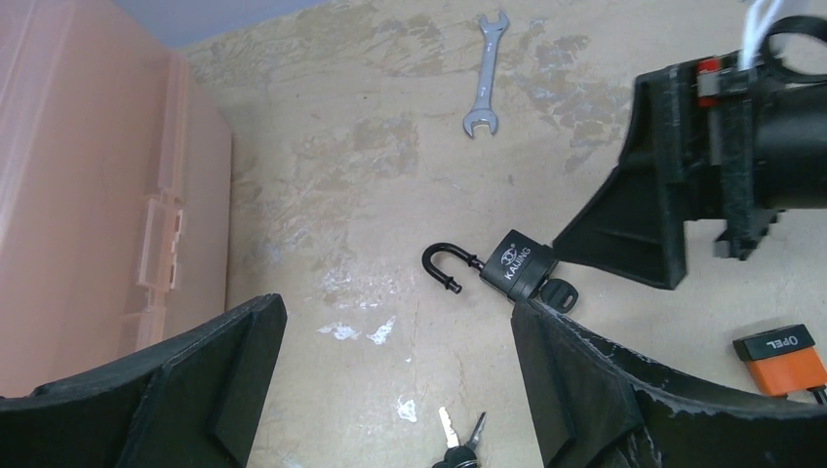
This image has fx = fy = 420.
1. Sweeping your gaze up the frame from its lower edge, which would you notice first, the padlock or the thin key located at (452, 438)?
the thin key
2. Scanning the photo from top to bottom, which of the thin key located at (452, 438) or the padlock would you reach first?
the padlock
